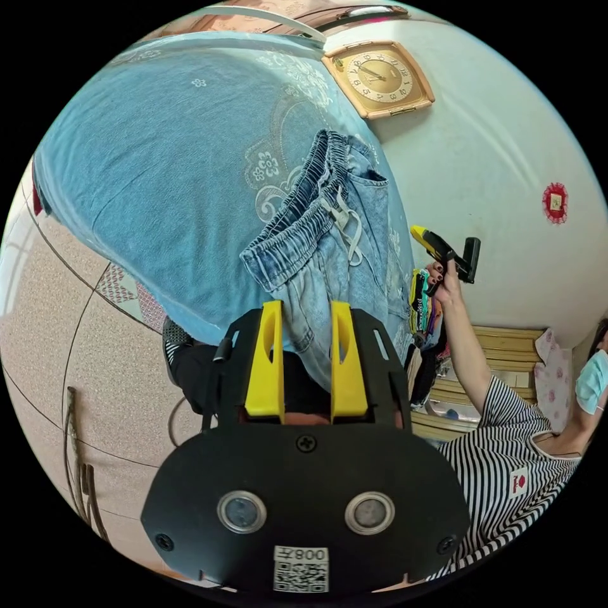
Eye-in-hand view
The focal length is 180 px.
Estimate the true distance between the spot at pixel column 396, row 286 and the spot at pixel column 435, row 416.
1.796 m
Estimate the camera's range to the spot at pixel column 208, row 296.
0.197 m
Looking at this photo, what's the depth of the spot at pixel column 435, row 416?
1.473 m
